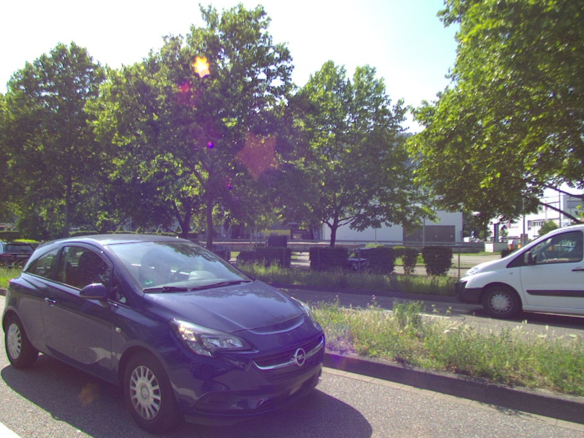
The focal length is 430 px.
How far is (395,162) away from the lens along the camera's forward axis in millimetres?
24168

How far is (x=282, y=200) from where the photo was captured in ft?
90.3

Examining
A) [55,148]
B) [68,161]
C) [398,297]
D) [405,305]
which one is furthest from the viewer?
[68,161]

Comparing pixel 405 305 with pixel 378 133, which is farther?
pixel 378 133

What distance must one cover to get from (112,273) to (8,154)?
25.3 meters

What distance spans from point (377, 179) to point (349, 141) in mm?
5182

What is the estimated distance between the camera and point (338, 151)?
2816cm

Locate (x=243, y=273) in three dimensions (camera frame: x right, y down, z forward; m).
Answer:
(-0.50, 0.55, 4.47)

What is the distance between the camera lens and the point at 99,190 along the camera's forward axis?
31.0 meters

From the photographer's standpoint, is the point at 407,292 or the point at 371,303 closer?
the point at 371,303

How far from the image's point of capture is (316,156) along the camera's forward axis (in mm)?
19622

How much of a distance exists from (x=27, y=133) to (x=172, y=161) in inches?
419

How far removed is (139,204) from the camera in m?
33.3

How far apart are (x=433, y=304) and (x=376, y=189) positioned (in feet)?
51.9

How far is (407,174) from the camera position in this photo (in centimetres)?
2436

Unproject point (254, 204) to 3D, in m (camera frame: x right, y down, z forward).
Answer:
(-2.95, -1.06, 33.52)

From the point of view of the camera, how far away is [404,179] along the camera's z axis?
28.2 meters

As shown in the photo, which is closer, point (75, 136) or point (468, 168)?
point (468, 168)

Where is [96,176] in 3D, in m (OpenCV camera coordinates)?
(-12.16, -2.60, 25.86)

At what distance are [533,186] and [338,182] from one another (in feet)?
31.0

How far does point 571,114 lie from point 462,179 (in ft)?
16.3

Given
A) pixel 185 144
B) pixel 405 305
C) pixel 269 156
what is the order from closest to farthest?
pixel 405 305 < pixel 269 156 < pixel 185 144

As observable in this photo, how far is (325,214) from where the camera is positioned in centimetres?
2496
